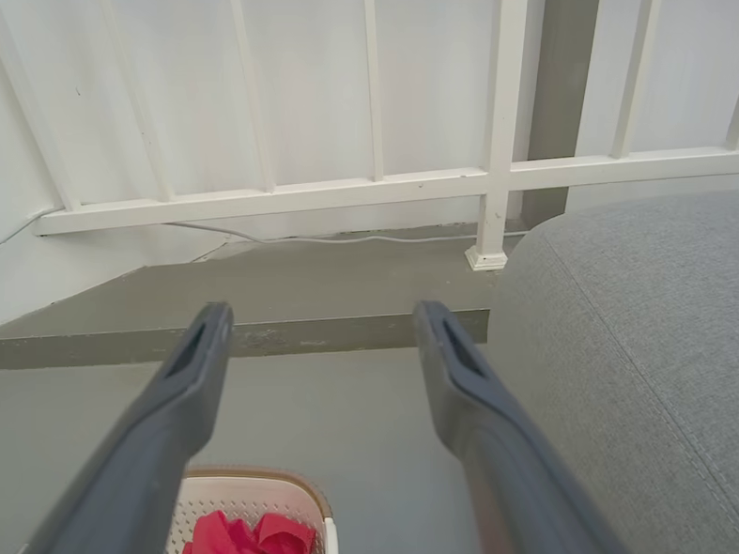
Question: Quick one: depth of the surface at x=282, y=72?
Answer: 95.5 cm

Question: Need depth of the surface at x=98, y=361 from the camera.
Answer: 82.6 cm

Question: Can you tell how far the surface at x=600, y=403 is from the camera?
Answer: 34.0 cm

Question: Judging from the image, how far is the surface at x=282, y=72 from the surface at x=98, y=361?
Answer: 70.1 cm

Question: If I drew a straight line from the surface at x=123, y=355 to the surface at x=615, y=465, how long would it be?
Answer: 80.4 cm

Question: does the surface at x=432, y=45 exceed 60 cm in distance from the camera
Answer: yep

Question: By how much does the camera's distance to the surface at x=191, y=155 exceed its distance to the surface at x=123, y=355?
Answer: 18.7 cm

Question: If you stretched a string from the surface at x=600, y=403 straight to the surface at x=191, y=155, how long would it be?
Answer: 94.8 cm

